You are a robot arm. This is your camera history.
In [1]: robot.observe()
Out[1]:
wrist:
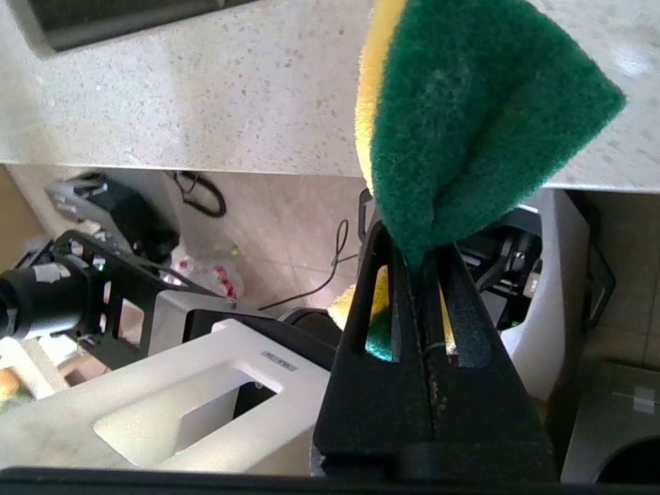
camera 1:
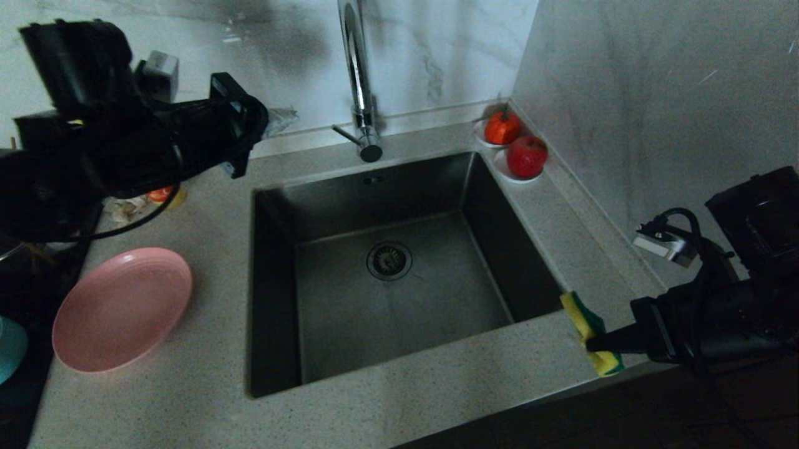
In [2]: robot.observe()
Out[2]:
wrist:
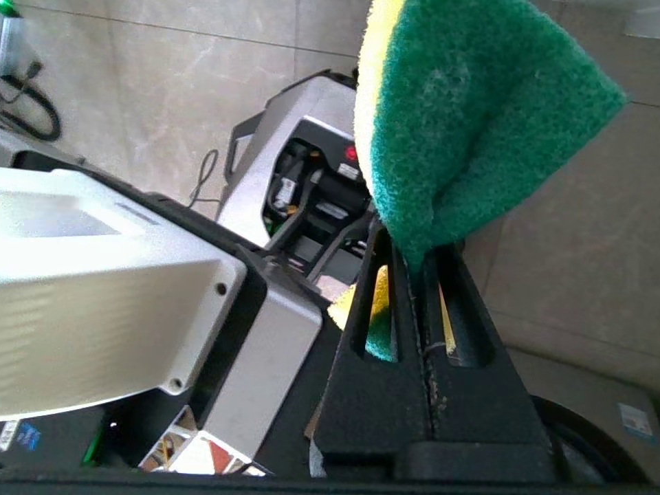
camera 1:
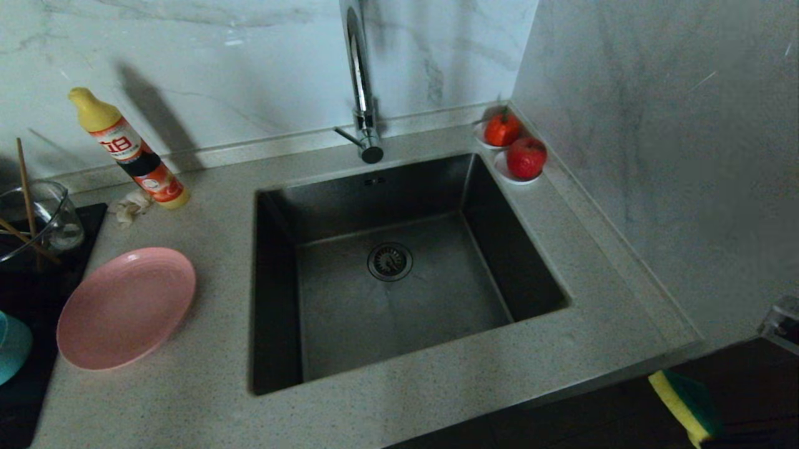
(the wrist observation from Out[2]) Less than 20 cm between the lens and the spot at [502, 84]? yes
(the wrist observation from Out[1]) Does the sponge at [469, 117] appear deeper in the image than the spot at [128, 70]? no
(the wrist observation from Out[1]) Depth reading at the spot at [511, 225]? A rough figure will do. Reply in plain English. Its depth is about 91 cm.
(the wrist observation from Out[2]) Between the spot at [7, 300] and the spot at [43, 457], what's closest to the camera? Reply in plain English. Looks like the spot at [7, 300].
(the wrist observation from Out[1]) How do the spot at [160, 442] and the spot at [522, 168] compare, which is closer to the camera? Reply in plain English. The nearer one is the spot at [522, 168].
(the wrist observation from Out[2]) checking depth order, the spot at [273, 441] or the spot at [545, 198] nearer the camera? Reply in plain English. The spot at [273, 441] is closer.
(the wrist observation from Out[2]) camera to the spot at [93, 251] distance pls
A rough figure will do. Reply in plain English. It's 28 cm away.
